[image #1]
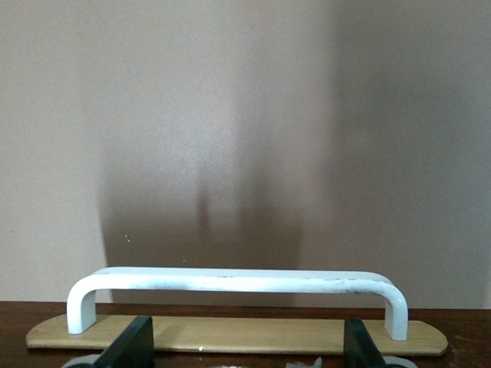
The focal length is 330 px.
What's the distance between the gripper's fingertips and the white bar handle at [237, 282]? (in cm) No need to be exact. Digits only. 3
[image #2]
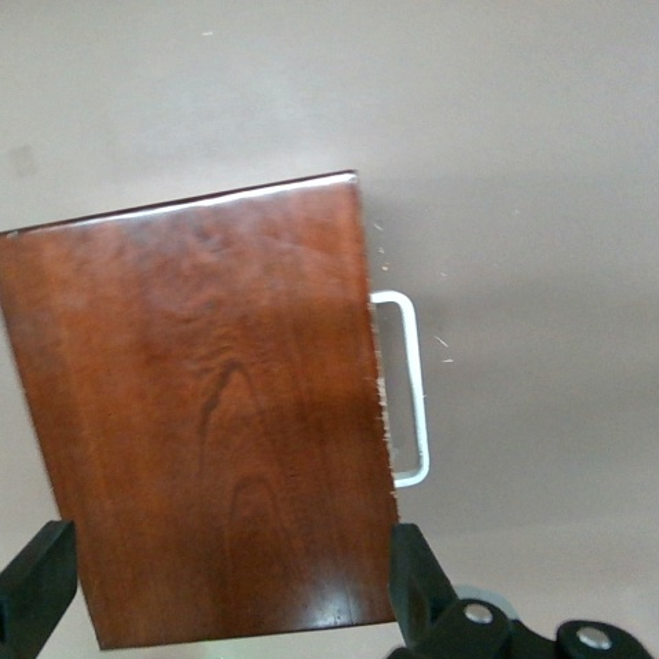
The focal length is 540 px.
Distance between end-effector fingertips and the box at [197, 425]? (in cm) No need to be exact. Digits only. 22
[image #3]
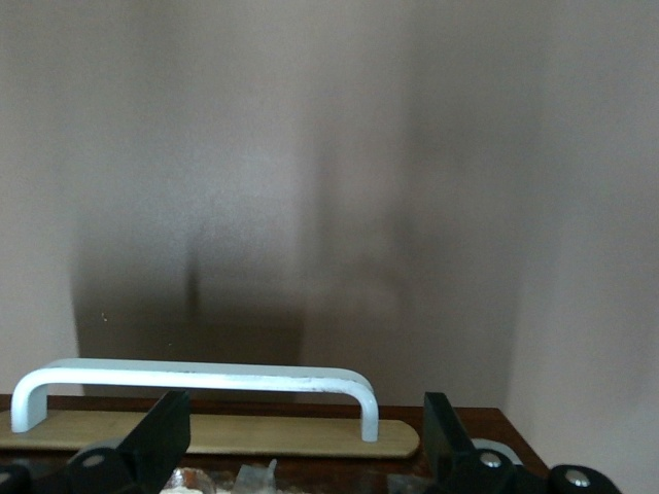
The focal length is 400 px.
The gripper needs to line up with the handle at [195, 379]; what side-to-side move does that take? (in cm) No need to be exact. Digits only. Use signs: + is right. -5
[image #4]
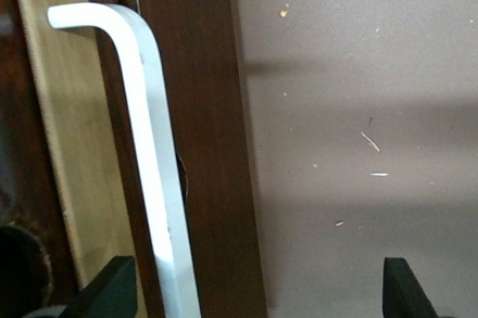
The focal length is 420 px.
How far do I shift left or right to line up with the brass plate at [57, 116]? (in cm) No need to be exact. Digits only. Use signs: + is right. -7
